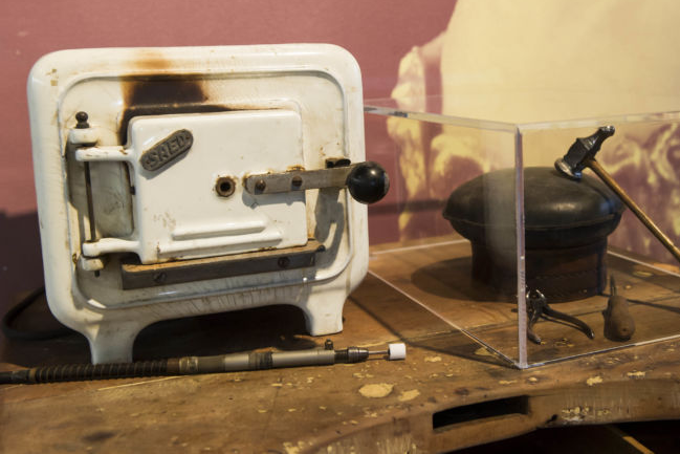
<question>How distant is the hammer head at x=583, y=152 from the metal bracket at x=219, y=266? Reply in plain English.</question>
<answer>I get 15.1 inches.</answer>
<question>How far into the scene is the metal bracket at x=219, y=266, counting from the camera? Reply in plain English.</question>
<answer>The depth is 42.0 inches.</answer>
<question>How far does the metal latch on oven door at x=329, y=176 sit from point x=506, y=365? Reply in plain English.</question>
<answer>Around 9.4 inches, point to point.</answer>
<question>In this picture, how far from the camera is point x=333, y=243? Reply in plain English.</question>
<answer>The camera is 44.3 inches from point x=333, y=243.</answer>
<question>Give the depth of the hammer head relative to the camera. Reply in plain English.</question>
<answer>46.9 inches, roughly.</answer>
<question>How distant is point x=116, y=349 from point x=323, y=5? Reply in plain English.</question>
<answer>Around 21.9 inches, point to point.</answer>
<question>Along the viewing direction, how far away is the metal latch on oven door? Reply in plain English.</question>
<answer>Roughly 42.8 inches from the viewpoint.</answer>
<question>Is point x=506, y=365 less than 58 inches away from where the picture was taken?</question>
<answer>Yep.</answer>
